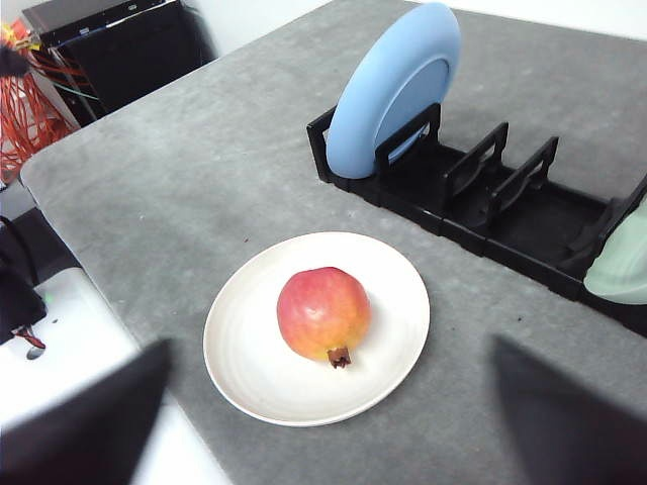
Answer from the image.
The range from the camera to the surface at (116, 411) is 4 inches.
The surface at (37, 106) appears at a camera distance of 66 inches.
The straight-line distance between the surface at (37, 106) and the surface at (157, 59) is 19 inches.
